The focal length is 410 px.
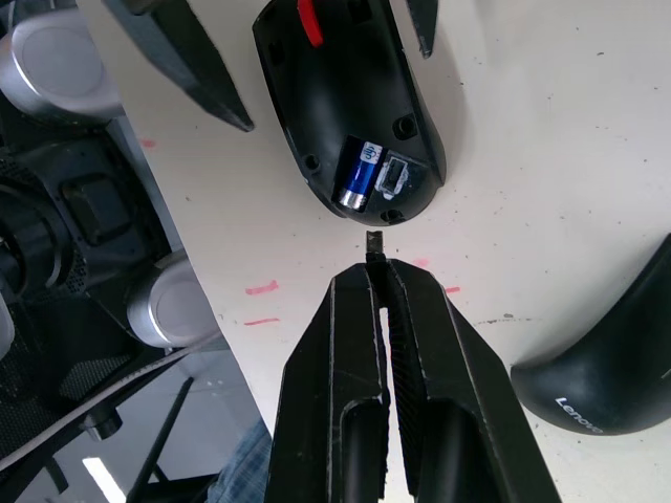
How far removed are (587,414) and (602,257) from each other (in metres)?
0.070

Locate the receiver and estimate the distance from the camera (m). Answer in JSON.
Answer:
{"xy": [376, 244], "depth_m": 0.107}

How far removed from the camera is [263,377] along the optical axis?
263mm

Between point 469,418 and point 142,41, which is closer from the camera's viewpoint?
point 469,418

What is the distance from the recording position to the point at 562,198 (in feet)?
0.569

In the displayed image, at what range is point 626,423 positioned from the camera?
176 mm

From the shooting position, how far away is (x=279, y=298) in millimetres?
234

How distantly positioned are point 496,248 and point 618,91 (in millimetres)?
77

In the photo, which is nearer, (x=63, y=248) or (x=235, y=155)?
(x=235, y=155)

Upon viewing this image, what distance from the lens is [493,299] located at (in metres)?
0.199

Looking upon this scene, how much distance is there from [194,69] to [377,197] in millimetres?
82

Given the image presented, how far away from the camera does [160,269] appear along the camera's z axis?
1.325 ft

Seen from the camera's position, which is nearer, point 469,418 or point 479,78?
point 469,418

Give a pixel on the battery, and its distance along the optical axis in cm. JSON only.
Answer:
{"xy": [362, 173], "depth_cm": 16.4}

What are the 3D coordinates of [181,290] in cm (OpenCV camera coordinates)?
(-15.1, 4.2, 40.9)

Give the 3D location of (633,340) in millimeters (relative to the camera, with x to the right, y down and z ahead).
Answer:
(127, 39, 170)

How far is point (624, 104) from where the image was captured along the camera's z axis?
6.10 inches

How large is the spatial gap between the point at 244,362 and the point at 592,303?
0.197 m

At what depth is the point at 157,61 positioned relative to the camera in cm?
13.0
